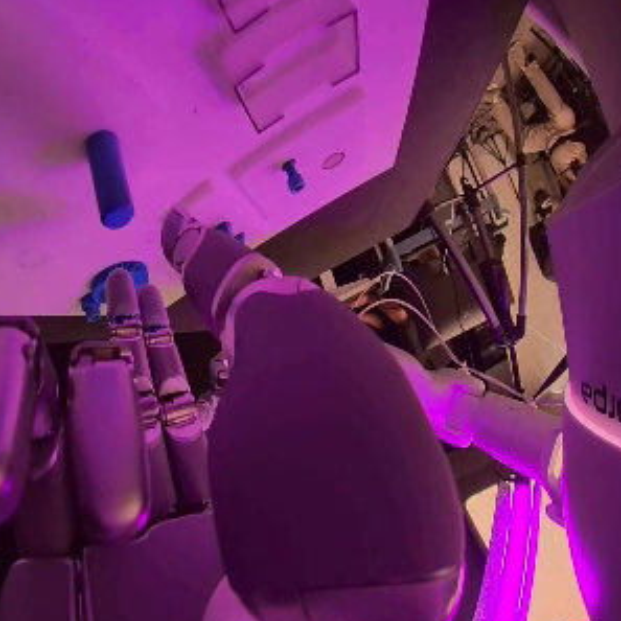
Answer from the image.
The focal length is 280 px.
### From where the camera is, is pixel <180, 40> the more distant one compared to pixel <249, 216>? True or false?
False.

### How far from the camera would you say pixel <245, 78> is? Roughly is fine.
It's 12 cm away.

### So which is further, pixel <26, 153> or pixel <396, 245>?
Pixel <396, 245>, I'd say.

### Distance, pixel <396, 245> to pixel <180, 40>? Roughly is fine.
About 143 cm.

### Is pixel <30, 145> less than 5 cm away from where the picture was taken? True or false?
False.

### the camera and pixel <51, 170> more than 23 cm apart? True or false?
False.

### how far away is pixel <245, 78> from pixel <30, 145>
Roughly is fine.
Estimated: 11 cm.

